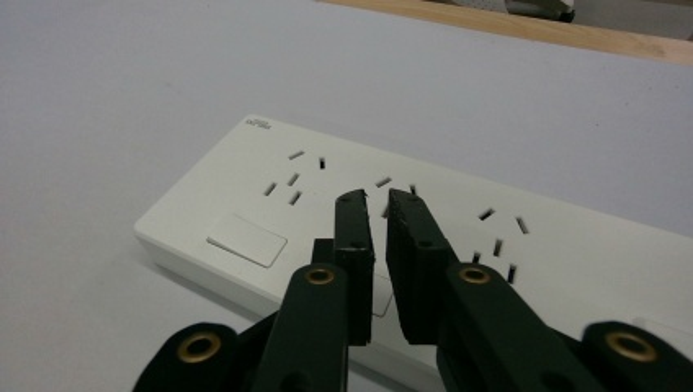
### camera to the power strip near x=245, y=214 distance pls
5.7 inches.

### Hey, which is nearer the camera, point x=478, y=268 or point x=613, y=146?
Point x=478, y=268.

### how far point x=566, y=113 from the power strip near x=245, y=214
8.0 inches.

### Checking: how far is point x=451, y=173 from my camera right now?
6.1 inches.

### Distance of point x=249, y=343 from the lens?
2.4 inches.

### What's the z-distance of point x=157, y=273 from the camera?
6.1 inches.

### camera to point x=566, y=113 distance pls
8.7 inches.

